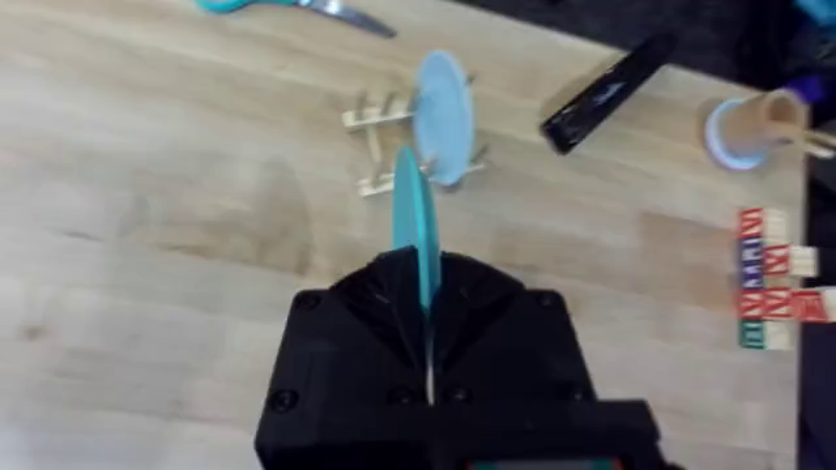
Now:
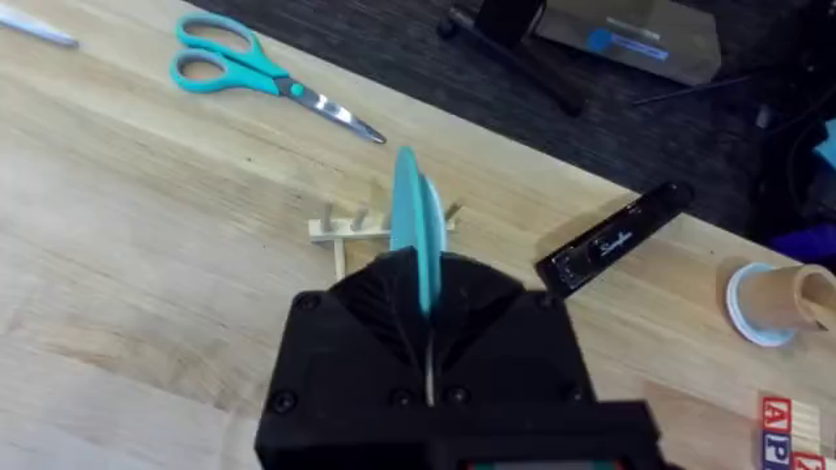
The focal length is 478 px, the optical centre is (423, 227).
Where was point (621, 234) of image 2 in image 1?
[612, 91]
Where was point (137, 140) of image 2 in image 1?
[181, 64]
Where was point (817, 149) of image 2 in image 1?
[799, 1]
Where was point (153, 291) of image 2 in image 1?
[228, 190]
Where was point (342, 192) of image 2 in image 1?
[367, 85]
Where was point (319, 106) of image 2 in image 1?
[331, 10]
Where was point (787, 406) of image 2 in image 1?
[759, 214]
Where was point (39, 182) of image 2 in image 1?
[109, 112]
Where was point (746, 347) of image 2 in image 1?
[726, 173]
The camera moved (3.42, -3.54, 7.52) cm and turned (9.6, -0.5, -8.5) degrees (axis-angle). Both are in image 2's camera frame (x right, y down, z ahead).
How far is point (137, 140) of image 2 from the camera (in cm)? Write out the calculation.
In image 1: (181, 64)
Lens distortion: small
Corrected for the turn = (181, 64) rotated by (-9.6, 0.5, 8.5) degrees = (217, 118)
Disparity in x = 217 − 137 = 80 px
Pixels from centre = 217 − 423 = -206 px
Depth = (focal length × move right − pixels from centre × move ahead) / disparity = (478 × 3.42 − (-206) × 7.52) / 80 = (1634.76 − (-1549.12)) / 80 = 3183.88 / 80 = 39.8 cm
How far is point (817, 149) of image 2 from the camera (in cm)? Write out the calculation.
In image 1: (799, 1)
Lens distortion: small
Corrected for the turn = (799, 1) rotated by (-9.6, 0.5, 8.5) degrees = (808, 145)
Disparity in x = 808 − 817 = -9 px, too small to triangulate
Depth by eye ≈ 145.9 cm
